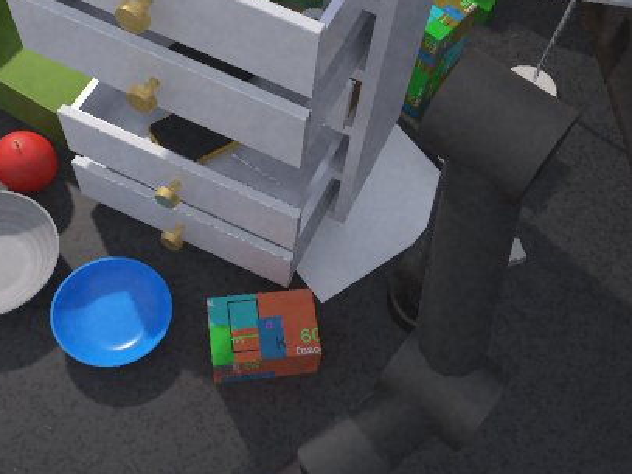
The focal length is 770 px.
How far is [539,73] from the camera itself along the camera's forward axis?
3.621 feet

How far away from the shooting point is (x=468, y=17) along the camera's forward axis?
995 mm

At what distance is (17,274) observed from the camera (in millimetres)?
927

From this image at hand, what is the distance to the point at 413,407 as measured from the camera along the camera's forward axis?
58.3cm

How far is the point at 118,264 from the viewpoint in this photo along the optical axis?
92.3cm

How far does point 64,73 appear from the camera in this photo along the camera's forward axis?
1076mm

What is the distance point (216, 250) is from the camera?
0.935 m

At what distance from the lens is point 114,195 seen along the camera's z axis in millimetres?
931

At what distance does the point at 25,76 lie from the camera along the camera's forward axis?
1067mm
